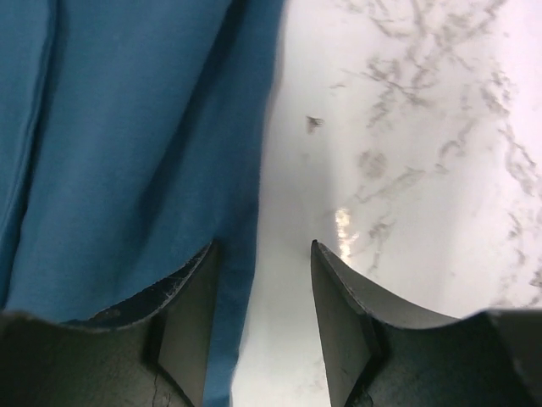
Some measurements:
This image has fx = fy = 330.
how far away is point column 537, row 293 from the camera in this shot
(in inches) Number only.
6.0
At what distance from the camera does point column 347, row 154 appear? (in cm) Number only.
14.9
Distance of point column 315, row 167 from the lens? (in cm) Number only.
15.0
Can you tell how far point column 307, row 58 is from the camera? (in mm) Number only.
145
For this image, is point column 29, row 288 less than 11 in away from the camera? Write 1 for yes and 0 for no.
1
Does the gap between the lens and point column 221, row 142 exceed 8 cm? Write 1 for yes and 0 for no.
1
